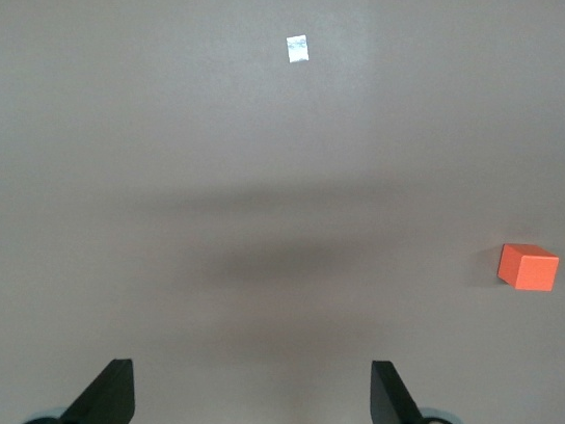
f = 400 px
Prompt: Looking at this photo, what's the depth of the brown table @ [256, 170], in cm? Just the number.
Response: 54.0

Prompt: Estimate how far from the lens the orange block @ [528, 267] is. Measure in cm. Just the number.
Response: 52.6

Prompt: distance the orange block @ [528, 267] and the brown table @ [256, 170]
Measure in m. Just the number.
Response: 0.380

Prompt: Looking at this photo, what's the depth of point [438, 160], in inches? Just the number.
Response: 21.2

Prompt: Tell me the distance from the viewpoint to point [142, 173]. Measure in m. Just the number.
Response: 0.539

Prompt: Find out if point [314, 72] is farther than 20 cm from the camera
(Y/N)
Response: Y

